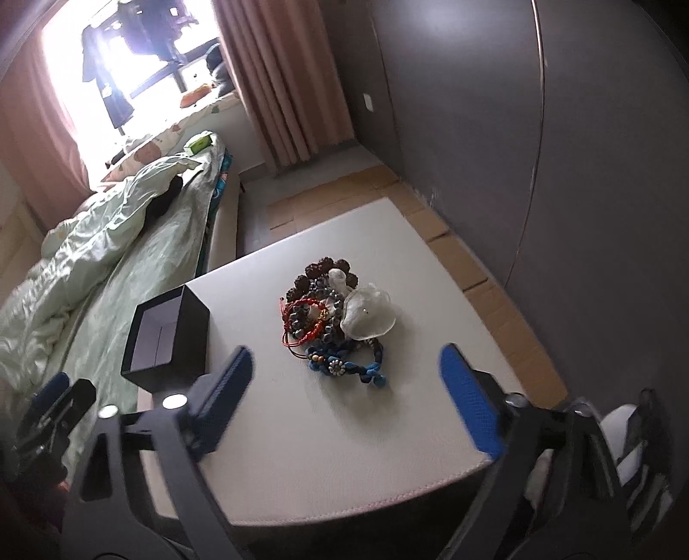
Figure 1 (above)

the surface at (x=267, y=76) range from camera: 1.125 meters.
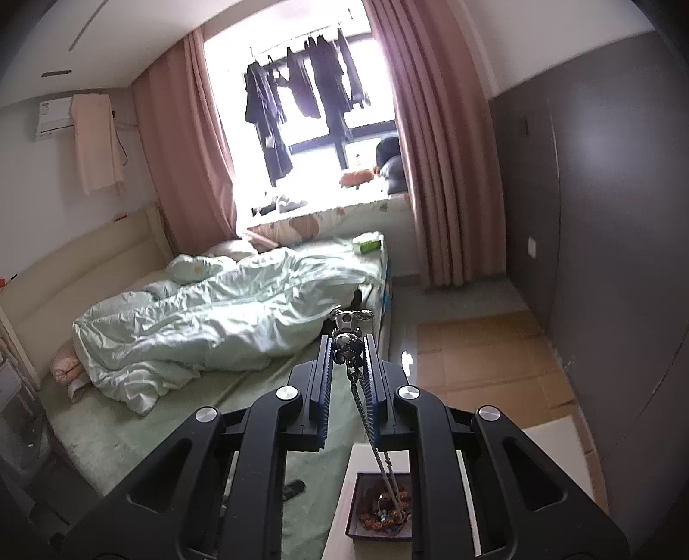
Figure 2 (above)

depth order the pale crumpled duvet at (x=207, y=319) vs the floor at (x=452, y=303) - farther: The floor.
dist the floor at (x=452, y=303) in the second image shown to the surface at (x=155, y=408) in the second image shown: 1.581 meters.
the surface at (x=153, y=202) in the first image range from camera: 0.638 meters.
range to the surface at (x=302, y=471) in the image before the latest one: 0.177 meters.
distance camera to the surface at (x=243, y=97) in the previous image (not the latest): 1.173 meters.
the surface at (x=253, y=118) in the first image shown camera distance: 1.277 meters.
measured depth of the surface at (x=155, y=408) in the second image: 0.585 meters.
